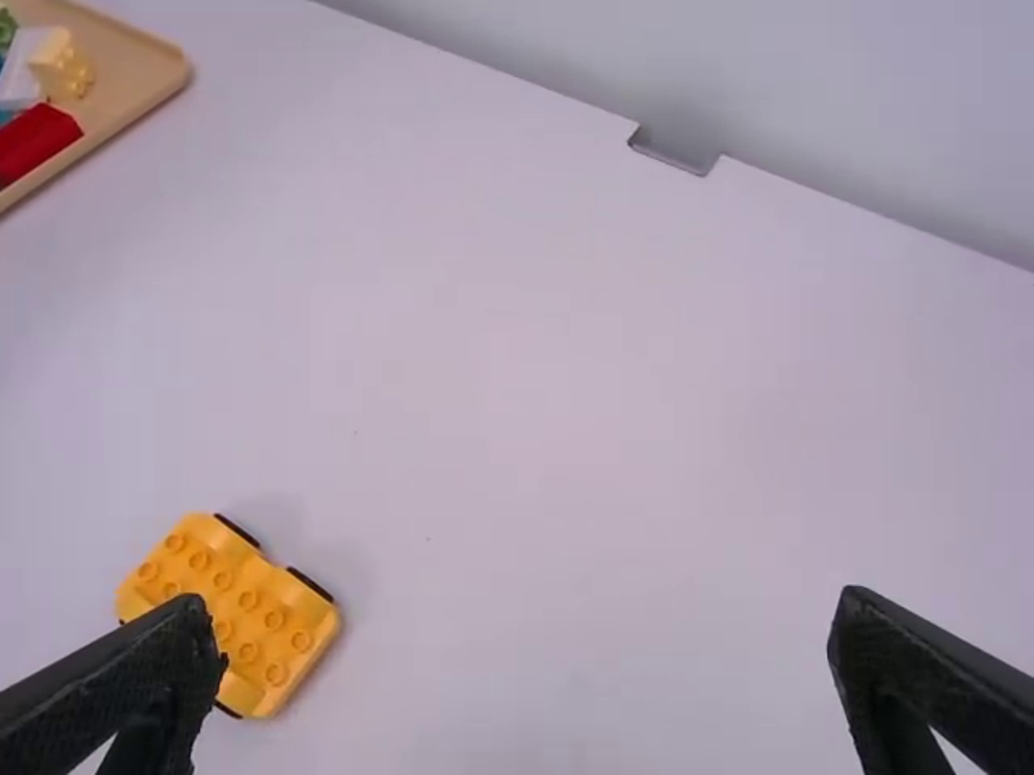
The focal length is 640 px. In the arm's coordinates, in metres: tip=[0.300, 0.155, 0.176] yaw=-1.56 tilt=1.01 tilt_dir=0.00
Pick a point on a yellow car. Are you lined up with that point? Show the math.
Yellow car: at (275, 617)
Spot straight below the gripper: (521, 730)
Offset right in the image ≈ -0.108 m
Offset up in the image ≈ 0.043 m
Image right, in the arm's axes = (cos(yaw), sin(yaw)) = (cos(-1.56), sin(-1.56)) = (0.011, -1.000)
Image up, in the arm's axes = (-sin(yaw), cos(yaw)) = (1.000, 0.011)
Move = offset right × image right + offset up × image up = -0.108 × (0.011, -1.000) + 0.043 × (1.000, 0.011) = (0.042, 0.108) m
New position = tip + move = (0.300, 0.155) + (0.042, 0.108) = (0.342, 0.263) m
Length of the move = √(0.042² + 0.108²) = 0.116 m
Lined up (within 0.02 m)? 0.116 ≥ 0.02, so no
